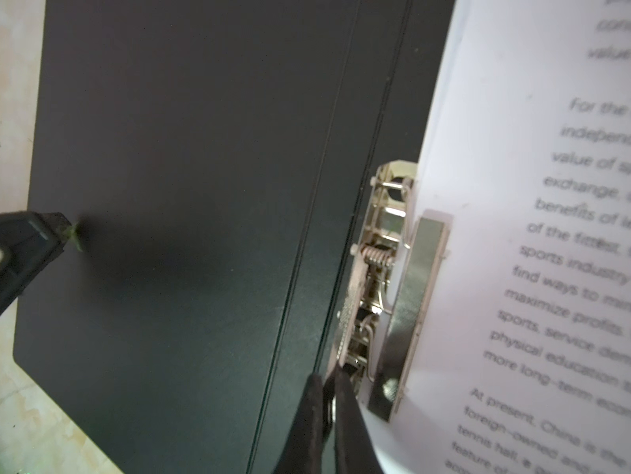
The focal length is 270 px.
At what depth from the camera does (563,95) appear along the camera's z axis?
0.235 feet

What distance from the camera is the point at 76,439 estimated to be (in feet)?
0.628

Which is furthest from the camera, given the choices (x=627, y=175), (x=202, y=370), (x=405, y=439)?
(x=202, y=370)

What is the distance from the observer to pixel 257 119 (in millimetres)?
118

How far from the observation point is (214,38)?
0.127 metres

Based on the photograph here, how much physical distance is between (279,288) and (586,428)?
0.354 feet

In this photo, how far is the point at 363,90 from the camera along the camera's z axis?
9.7 centimetres

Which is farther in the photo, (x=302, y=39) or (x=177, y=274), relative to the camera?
(x=177, y=274)

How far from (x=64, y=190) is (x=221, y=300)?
0.475ft

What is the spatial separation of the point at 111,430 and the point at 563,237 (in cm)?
24.9

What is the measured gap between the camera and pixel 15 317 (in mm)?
221

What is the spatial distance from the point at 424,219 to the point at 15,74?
12.22 inches

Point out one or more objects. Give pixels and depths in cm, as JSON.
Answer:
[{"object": "files", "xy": [564, 246], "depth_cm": 7.2}]

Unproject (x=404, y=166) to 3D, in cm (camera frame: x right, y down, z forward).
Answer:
(3.1, -2.3, 9.1)

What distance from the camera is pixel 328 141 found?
0.344 ft

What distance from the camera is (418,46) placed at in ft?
0.289

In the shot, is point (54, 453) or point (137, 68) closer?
point (137, 68)

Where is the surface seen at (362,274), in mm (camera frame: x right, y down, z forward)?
(17, 13, 94)
